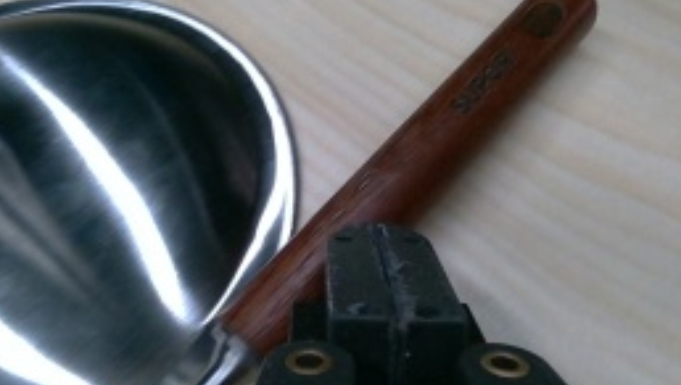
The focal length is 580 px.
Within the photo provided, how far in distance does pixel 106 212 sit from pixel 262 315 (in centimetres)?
6.1

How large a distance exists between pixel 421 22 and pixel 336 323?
0.119 metres

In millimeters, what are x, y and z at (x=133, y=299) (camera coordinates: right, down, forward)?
(-46, 24, 125)

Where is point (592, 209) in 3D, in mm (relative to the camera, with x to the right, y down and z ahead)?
(58, 4, 135)

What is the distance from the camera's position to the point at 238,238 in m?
0.132

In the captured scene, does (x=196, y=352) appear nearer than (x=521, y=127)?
Yes

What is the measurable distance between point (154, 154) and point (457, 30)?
0.300ft

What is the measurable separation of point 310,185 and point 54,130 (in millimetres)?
69

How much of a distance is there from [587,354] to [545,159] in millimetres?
49

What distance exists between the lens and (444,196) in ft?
0.456

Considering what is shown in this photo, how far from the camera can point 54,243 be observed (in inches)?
5.23

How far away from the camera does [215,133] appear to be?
146 millimetres

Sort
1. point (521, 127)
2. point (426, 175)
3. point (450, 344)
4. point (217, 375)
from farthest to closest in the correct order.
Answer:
1. point (521, 127)
2. point (426, 175)
3. point (217, 375)
4. point (450, 344)

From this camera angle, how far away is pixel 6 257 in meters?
0.131

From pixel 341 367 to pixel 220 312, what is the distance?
5.4cm

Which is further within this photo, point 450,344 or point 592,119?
point 592,119

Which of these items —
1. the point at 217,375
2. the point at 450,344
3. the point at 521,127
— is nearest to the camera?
the point at 450,344

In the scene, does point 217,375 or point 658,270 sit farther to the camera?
point 658,270

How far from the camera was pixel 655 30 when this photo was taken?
164mm

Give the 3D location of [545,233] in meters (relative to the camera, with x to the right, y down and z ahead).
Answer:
(0.047, 0.009, 0.133)

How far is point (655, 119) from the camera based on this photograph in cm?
14.8

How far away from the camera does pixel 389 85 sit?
15.8 cm

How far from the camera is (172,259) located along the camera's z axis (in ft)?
0.425
